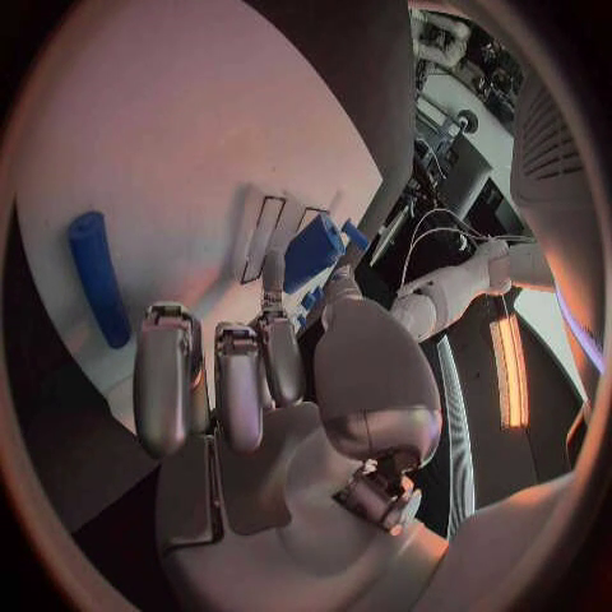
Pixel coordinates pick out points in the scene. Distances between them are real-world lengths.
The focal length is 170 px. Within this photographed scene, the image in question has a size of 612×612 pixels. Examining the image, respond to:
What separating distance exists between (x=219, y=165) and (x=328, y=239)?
3.16 inches

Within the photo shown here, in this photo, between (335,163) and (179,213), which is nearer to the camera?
(179,213)

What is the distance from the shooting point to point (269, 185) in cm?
9.6

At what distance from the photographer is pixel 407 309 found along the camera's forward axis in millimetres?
323

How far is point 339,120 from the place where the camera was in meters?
0.100

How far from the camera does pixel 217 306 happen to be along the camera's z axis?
5.00 inches

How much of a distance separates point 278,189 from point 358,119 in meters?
0.096

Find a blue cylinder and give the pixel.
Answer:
[97,276]

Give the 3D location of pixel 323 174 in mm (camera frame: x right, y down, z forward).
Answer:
(18, -89, 129)

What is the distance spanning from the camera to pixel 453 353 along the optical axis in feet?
6.829

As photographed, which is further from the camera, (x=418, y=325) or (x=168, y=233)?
(x=418, y=325)

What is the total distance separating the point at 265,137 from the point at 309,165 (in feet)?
0.153

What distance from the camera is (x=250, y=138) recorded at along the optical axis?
0.220 feet

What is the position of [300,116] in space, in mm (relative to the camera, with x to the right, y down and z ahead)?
(-1, -88, 77)

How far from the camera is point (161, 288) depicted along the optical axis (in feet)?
0.248

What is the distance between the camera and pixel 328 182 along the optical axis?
0.470 feet

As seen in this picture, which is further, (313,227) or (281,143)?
(313,227)

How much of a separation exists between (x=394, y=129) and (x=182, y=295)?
0.959 feet
